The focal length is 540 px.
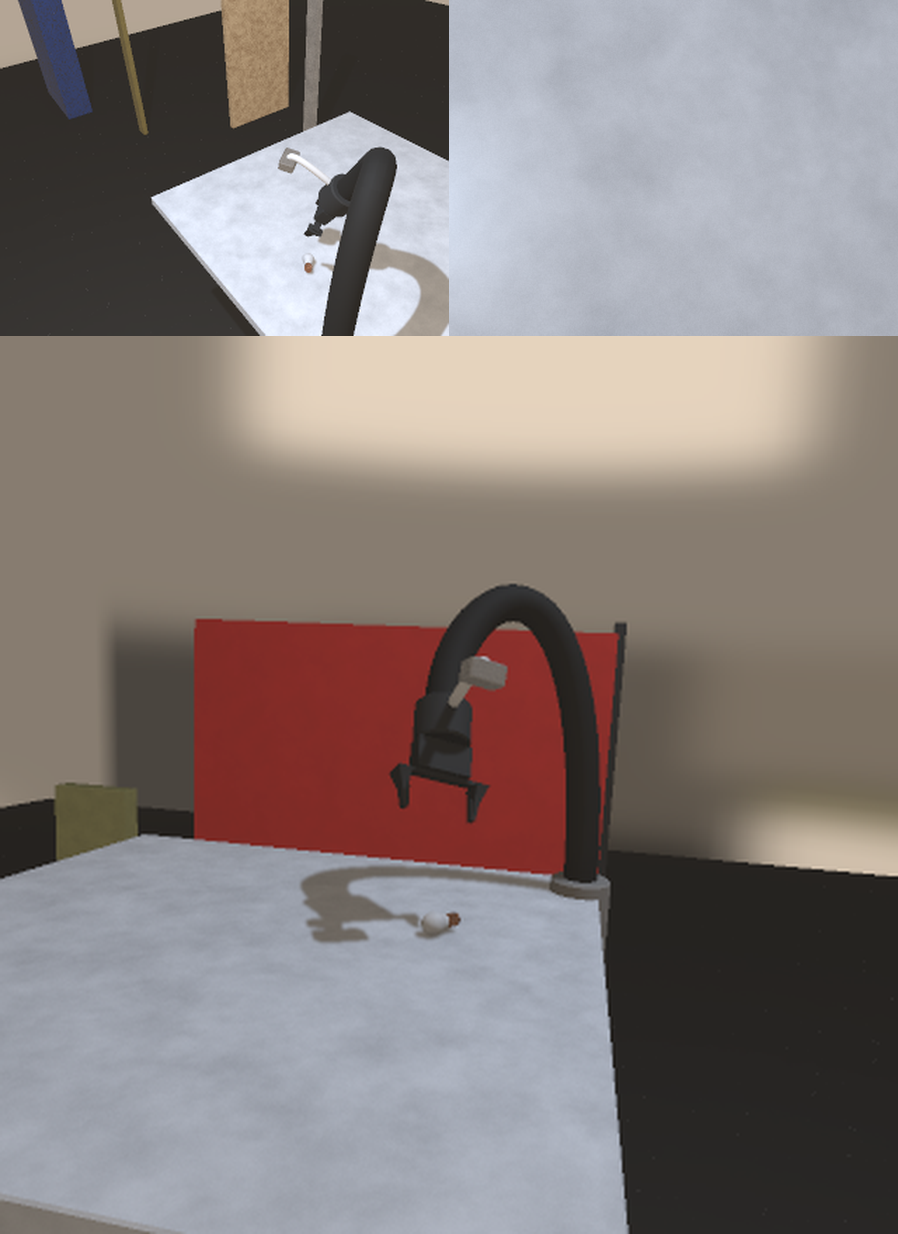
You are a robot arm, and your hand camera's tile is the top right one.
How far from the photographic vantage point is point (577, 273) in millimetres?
287

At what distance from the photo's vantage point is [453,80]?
0.299 meters

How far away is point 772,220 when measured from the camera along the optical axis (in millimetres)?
311

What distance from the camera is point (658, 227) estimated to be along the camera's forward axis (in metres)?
0.299

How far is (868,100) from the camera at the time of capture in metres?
0.338

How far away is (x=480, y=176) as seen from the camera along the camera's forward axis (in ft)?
0.951

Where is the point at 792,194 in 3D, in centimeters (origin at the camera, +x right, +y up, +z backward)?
(7.0, -1.5, -31.6)

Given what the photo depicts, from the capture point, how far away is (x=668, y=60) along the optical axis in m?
0.321

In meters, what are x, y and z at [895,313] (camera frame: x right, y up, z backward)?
(0.130, -0.085, -0.310)

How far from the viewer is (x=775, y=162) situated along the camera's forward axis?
12.54 inches

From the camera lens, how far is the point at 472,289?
27.7cm

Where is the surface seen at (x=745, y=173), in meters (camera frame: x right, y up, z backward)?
(0.042, -0.003, -0.314)
